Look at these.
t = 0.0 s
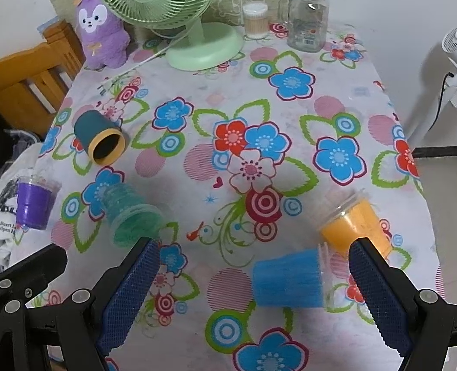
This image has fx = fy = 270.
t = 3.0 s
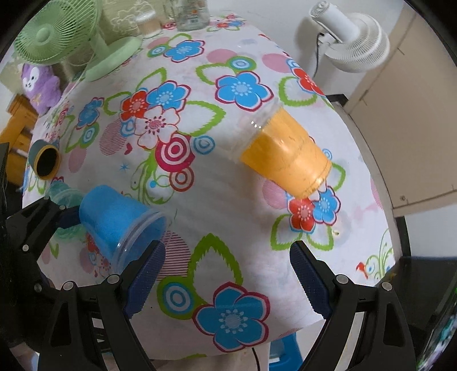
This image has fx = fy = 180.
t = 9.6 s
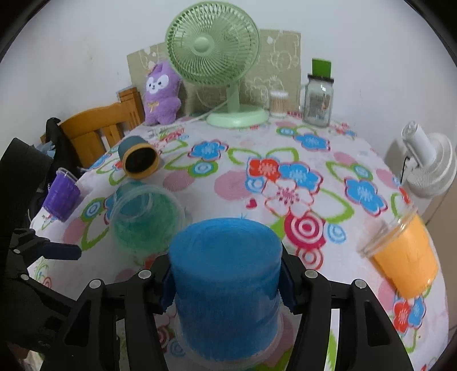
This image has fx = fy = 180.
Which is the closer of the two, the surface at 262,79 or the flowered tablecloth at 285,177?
the flowered tablecloth at 285,177

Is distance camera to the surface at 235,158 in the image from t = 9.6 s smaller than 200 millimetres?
no

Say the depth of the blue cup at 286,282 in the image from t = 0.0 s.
249 millimetres

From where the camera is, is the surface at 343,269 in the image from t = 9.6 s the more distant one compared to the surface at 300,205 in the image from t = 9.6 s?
no

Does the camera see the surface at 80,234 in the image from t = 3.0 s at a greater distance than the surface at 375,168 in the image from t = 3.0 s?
no

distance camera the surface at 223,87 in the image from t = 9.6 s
502 millimetres

